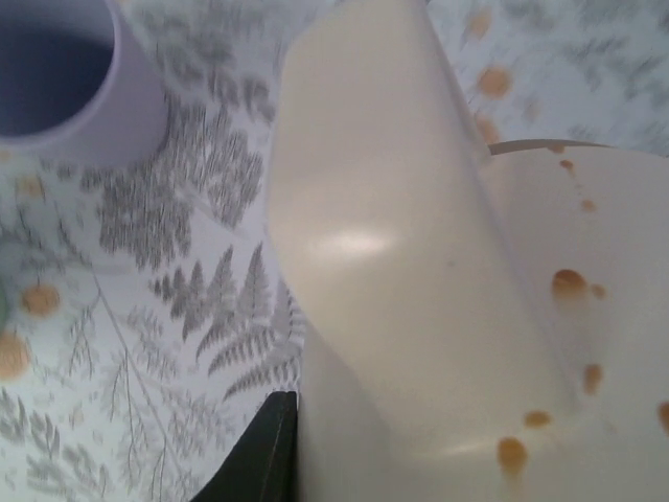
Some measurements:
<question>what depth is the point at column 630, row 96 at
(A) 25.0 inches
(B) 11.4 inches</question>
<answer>(B) 11.4 inches</answer>
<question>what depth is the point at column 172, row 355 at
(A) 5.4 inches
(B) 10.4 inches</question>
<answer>(B) 10.4 inches</answer>
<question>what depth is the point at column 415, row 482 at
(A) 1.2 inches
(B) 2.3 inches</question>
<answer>(B) 2.3 inches</answer>
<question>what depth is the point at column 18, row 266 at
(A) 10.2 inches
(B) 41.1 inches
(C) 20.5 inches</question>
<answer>(A) 10.2 inches</answer>
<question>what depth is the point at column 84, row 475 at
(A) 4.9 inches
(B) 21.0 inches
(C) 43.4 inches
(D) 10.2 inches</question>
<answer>(D) 10.2 inches</answer>
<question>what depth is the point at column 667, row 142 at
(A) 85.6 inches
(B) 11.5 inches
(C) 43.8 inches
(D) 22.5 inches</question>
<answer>(B) 11.5 inches</answer>
